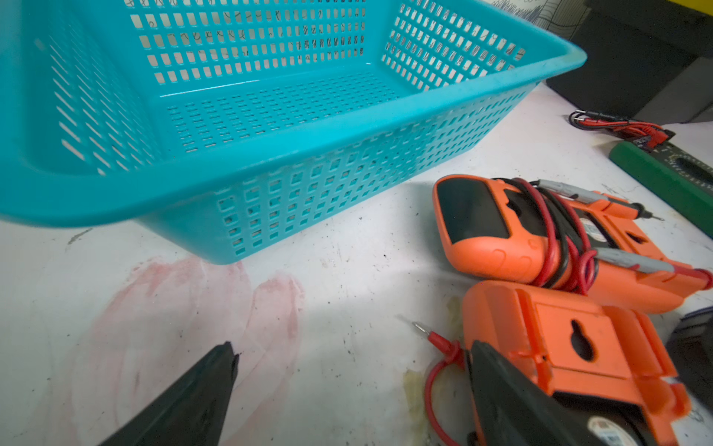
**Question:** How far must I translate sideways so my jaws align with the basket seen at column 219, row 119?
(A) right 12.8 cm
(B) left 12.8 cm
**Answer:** B

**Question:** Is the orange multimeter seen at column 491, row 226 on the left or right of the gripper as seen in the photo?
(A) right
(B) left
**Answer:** A

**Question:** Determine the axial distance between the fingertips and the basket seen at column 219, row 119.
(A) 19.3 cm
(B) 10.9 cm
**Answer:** A

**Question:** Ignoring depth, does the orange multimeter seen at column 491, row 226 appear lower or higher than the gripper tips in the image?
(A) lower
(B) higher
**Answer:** B

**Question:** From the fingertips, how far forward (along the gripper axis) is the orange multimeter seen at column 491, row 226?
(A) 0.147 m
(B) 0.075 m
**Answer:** B

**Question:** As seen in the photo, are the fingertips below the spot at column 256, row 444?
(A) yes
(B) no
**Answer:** B

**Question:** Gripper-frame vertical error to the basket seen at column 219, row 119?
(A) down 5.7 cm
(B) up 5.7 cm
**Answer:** B

